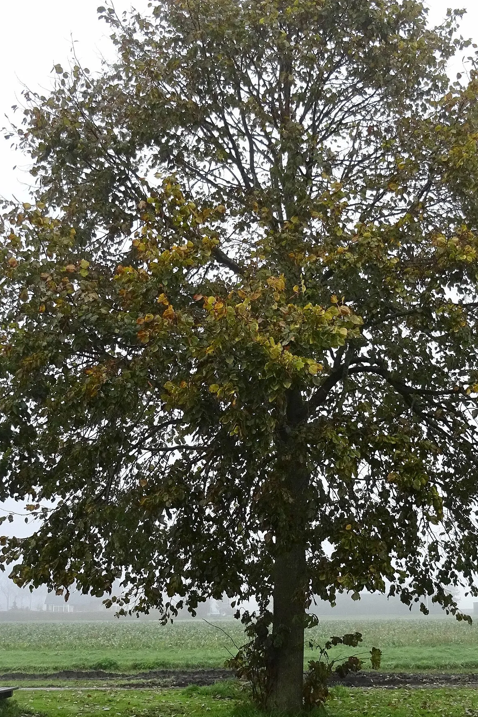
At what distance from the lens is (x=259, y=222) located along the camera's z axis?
1345cm

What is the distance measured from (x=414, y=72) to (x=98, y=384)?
26.6 ft

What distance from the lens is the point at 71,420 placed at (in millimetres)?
10936

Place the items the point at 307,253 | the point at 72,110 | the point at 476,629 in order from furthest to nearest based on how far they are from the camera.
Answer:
the point at 476,629, the point at 72,110, the point at 307,253

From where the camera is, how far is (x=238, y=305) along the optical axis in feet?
30.8

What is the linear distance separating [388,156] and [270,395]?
6.23m

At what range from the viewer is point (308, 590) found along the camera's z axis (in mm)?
12063

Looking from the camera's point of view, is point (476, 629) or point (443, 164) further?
point (476, 629)

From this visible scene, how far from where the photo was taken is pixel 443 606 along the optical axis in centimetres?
1290

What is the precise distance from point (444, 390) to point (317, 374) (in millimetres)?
3247

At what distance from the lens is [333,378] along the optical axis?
1315 cm

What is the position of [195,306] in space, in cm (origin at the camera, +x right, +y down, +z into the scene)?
(-58, -70, 1085)

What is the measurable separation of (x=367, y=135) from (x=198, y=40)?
10.9 ft

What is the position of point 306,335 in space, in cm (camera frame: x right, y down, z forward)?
(80, -27, 933)

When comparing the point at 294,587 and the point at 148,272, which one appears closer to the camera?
the point at 148,272

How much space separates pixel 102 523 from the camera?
443 inches

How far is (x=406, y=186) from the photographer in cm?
1291

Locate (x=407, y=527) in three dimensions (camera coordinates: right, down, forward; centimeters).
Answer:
(248, 248, 1158)

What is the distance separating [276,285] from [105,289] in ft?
9.97

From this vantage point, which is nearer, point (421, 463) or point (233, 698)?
point (421, 463)

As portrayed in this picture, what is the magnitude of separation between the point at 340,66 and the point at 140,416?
740 centimetres

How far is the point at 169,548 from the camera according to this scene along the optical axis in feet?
38.3

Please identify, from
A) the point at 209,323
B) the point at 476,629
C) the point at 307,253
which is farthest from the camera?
the point at 476,629
